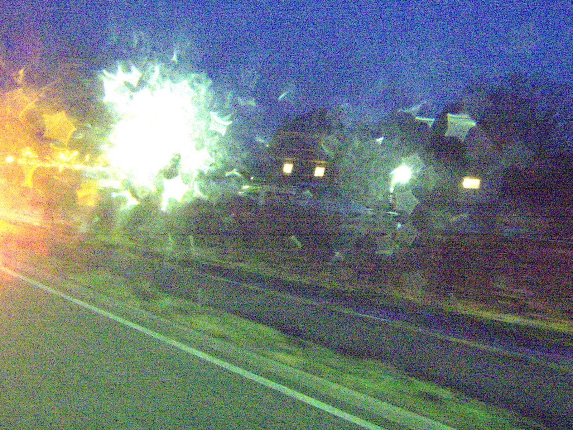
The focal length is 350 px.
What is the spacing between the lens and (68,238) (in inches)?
486

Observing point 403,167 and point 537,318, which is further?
point 403,167

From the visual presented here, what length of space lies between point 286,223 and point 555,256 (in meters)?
8.29

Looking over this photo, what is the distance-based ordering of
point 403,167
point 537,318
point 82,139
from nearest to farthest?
point 537,318
point 82,139
point 403,167

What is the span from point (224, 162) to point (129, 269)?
8.77 m

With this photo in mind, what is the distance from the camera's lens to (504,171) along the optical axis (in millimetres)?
34220

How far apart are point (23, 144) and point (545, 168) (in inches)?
1762

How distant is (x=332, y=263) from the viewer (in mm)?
12055

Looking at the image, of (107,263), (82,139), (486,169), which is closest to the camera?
(107,263)

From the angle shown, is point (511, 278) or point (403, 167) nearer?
point (511, 278)

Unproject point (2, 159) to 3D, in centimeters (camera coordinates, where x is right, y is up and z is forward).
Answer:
(-1338, 253, 1639)

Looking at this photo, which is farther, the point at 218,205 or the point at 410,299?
the point at 218,205

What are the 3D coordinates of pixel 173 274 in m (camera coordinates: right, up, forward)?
(-2.70, -1.36, 8.33)

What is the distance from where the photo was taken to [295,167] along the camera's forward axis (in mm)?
40693

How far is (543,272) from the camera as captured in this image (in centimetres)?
1062

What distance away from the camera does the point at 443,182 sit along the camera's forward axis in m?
31.0

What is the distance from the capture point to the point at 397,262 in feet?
38.0

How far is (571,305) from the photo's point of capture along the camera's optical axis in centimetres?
1032

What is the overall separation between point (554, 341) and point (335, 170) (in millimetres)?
31606

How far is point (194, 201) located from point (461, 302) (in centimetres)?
1129

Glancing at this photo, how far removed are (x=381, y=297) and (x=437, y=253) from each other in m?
2.24

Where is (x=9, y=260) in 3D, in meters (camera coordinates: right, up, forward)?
(-5.77, -0.91, 7.19)

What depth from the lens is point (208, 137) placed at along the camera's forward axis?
16.2m
